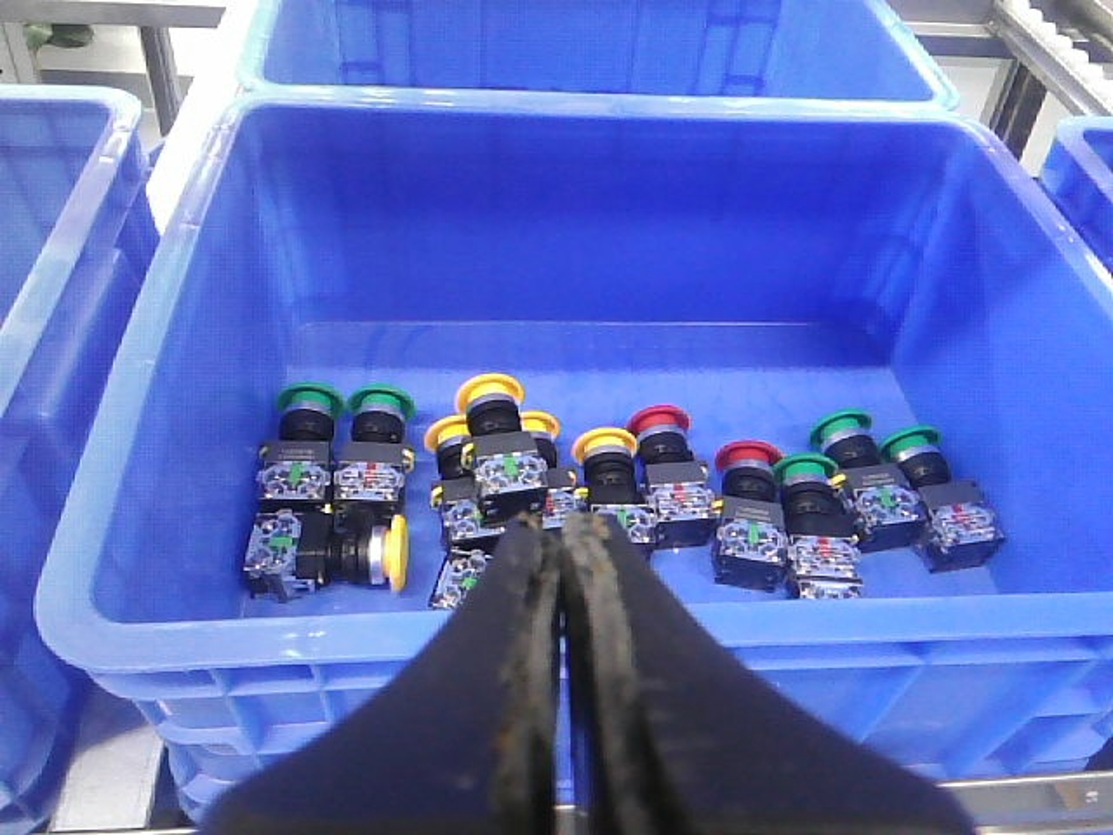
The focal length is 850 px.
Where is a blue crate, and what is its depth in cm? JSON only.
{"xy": [720, 51], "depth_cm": 77.7}
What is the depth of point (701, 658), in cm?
7.4
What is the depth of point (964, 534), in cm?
45.2
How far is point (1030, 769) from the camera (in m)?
0.38
